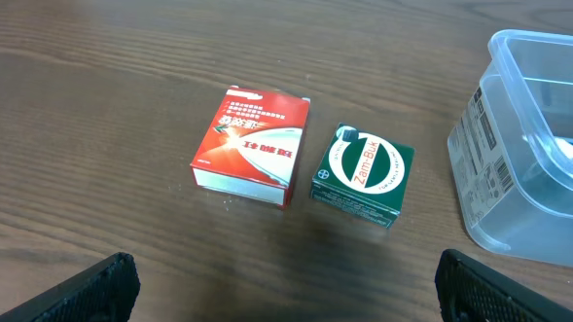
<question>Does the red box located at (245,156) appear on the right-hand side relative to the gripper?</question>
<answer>No.</answer>
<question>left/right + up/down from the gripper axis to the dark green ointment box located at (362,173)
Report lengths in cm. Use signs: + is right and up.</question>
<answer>(5.9, -3.8)</answer>
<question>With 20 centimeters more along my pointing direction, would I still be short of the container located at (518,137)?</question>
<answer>No.</answer>
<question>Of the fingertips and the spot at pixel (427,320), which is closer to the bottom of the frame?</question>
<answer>The spot at pixel (427,320).</answer>
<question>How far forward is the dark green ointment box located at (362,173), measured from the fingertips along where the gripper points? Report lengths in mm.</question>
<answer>127</answer>
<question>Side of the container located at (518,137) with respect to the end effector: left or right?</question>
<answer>right</answer>
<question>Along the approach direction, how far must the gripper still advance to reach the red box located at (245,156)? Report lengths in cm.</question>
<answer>13.3</answer>
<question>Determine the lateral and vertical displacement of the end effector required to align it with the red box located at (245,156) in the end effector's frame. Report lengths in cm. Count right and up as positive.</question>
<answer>(-2.4, -2.7)</answer>
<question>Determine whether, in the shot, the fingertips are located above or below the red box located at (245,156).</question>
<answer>Below.</answer>
